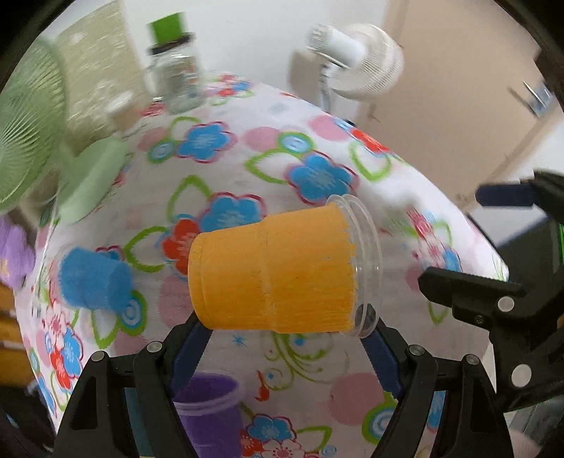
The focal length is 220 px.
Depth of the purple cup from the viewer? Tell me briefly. The estimated depth of the purple cup from the camera is 10.5 cm.
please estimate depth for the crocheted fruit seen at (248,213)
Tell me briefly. This photo doesn't show any crocheted fruit.
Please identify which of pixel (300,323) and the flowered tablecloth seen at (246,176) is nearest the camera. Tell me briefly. Between pixel (300,323) and the flowered tablecloth seen at (246,176), the lens is nearest to pixel (300,323).
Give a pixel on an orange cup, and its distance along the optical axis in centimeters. (278,270), 8.5 cm
